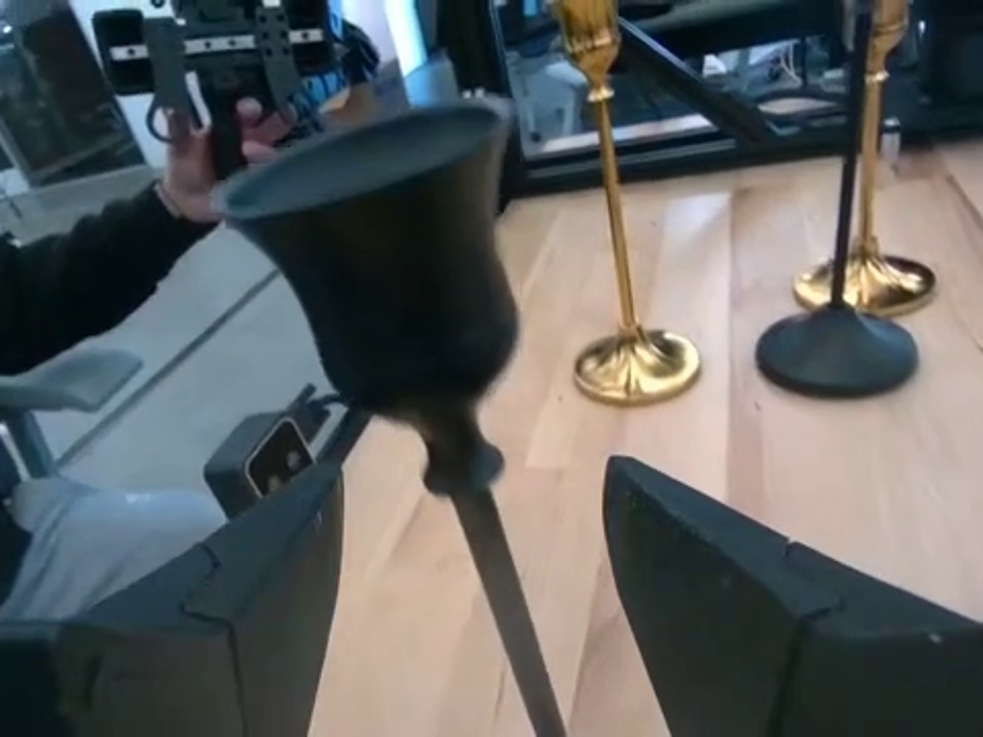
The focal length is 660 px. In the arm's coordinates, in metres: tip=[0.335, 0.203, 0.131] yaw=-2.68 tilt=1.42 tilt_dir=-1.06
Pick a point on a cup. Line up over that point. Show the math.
Cup: at (379, 226)
Going straight down, the gripper lands at: (479, 484)
Gap right in the image ~ 0.000 m
Gap up in the image ~ -0.024 m, after correcting for the viewing angle (in raw pixels, the point is above the landing spot)
Image right, in the arm's axes = (cos(yaw), sin(yaw)) = (cos(-2.68), sin(-2.68)) = (-0.895, -0.445)
Image up, in the arm's axes = (-sin(yaw), cos(yaw)) = (0.445, -0.895)
Move = gap right * image right + gap up * image up = 0.000 * (-0.895, -0.445) + (-0.024) * (0.445, -0.895) = (-0.011, 0.021) m
New position = tip + move = (0.335, 0.203) + (-0.011, 0.021) = (0.324, 0.224) m
Distance to move = sqrt((-0.011)**2 + 0.021**2) = 0.024 m
Already lined up (within 0.02 m)? 0.024 >= 0.02, so no
